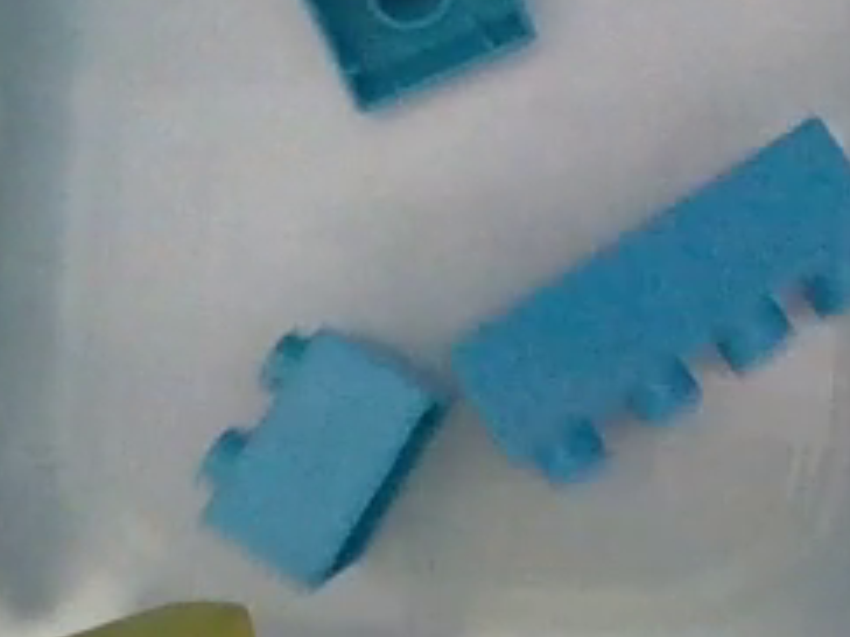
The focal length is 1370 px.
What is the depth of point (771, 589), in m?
0.219
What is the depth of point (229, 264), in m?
0.222
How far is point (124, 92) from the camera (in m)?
0.224
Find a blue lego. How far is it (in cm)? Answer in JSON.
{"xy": [599, 341], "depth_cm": 19.2}
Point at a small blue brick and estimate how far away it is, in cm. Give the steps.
Location: (306, 488)
Endpoints: (252, 554), (381, 350)
Size in the image = √((381 − 252)² + (554 − 350)²) = 241 px
Physical size ≈ 3.3 cm
Depth = focal length × physical size ÷ size in the image = 1370 × 3.3 ÷ 241 = 18.8 cm
